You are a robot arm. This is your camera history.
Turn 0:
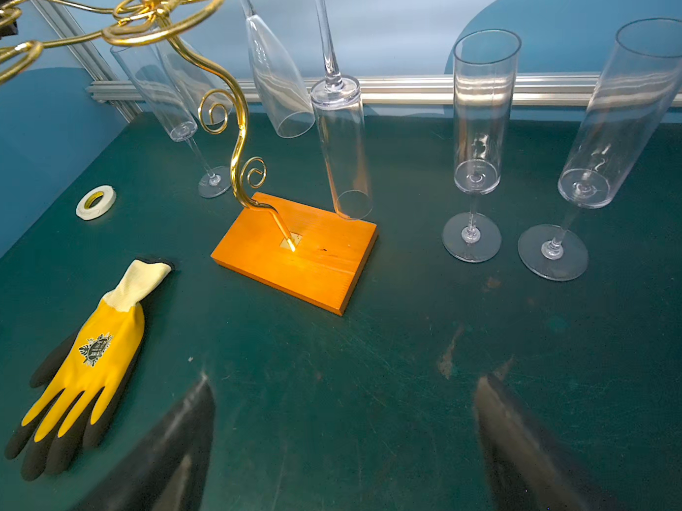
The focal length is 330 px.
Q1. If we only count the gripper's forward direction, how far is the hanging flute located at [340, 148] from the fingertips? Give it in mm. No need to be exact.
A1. 243

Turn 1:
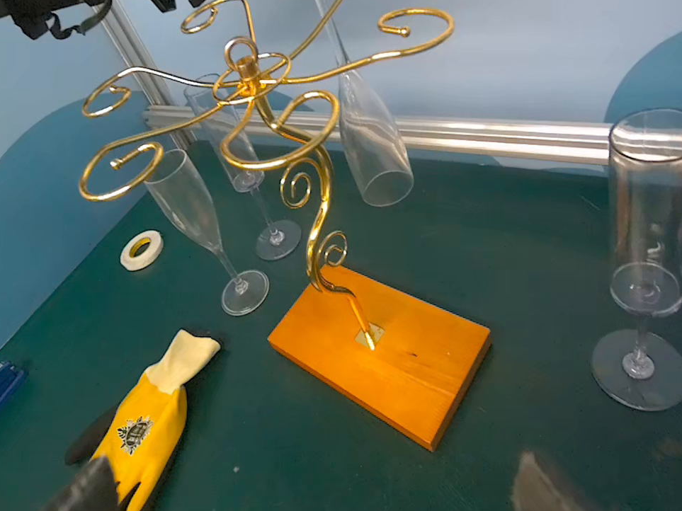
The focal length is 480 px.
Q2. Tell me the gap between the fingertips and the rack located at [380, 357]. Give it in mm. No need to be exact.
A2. 409

